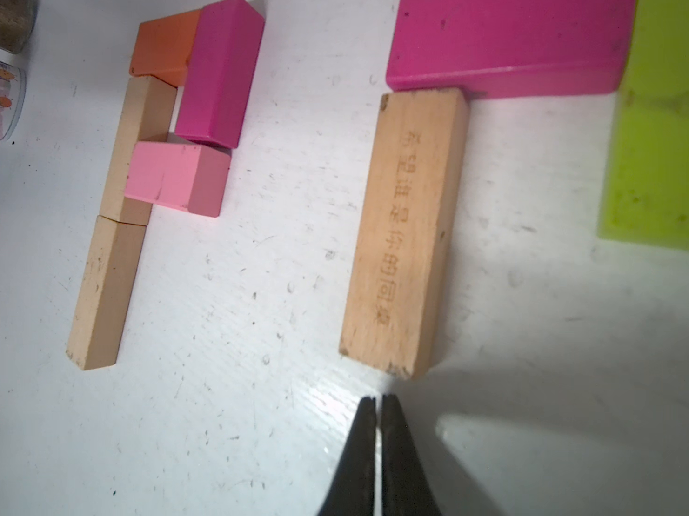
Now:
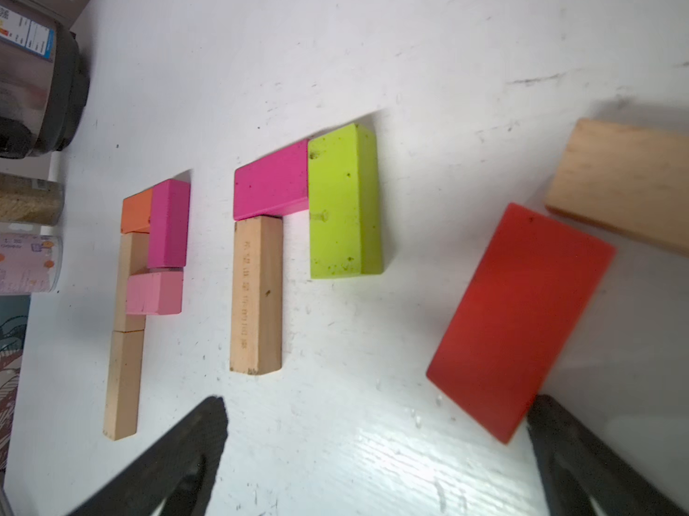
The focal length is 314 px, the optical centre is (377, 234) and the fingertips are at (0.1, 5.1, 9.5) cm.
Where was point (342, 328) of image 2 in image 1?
[605, 335]
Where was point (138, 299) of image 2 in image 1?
[151, 179]
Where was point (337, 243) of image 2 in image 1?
out of view
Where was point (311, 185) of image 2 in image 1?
[641, 34]
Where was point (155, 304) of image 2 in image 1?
[183, 195]
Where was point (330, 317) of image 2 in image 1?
[574, 307]
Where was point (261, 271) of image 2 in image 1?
[442, 194]
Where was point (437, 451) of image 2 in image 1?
out of view
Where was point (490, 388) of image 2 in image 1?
out of view
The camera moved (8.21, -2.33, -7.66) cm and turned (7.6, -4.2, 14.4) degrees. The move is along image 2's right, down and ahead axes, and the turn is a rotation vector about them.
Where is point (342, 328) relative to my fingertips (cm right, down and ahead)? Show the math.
In image 1: (605, 335)
Lens distortion: small
With the camera's turn undone = (605, 335) rotated by (-7.6, 4.2, -14.4) degrees = (679, 320)
Disparity in x = 679 - 342 = 337 px
Pixels from centre = 679 - 377 = 302 px
Depth = (focal length × move right - pixels from centre × move ahead) / disparity = (314 × 8.21 - 302 × (-7.66)) / 337 = (2577.94 - (-2313.32)) / 337 = 4891.26 / 337 = 14.5 cm
Right of the camera ≈ -1.6 cm
Down from the camera ≈ 4.1 cm
From the fingertips = (right, down, depth) - fingertips = (-1.6, 4.1, 14.5) - (0.1, 5.1, 9.5) = (-1.7, -1.0, 5.0) cm
Between the fingers? no
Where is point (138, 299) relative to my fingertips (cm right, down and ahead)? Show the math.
In image 1: (151, 179)
Lens distortion: small
With the camera's turn undone = (151, 179) rotated by (-7.6, 4.2, -14.4) degrees = (184, 274)
Disparity in x = 184 - 138 = 46 px
Pixels from centre = 184 - 377 = -193 px
Depth = (focal length × move right - pixels from centre × move ahead) / disparity = (314 × 8.21 - (-193) × (-7.66)) / 46 = (2577.94 - 1478.38) / 46 = 1099.56 / 46 = 23.9 cm
Right of the camera ≈ -18.2 cm
Down from the camera ≈ 4.6 cm
From the fingertips = (right, down, depth) - fingertips = (-18.2, 4.6, 23.9) - (0.1, 5.1, 9.5) = (-18.3, -0.5, 14.4) cm
Between the fingers? no
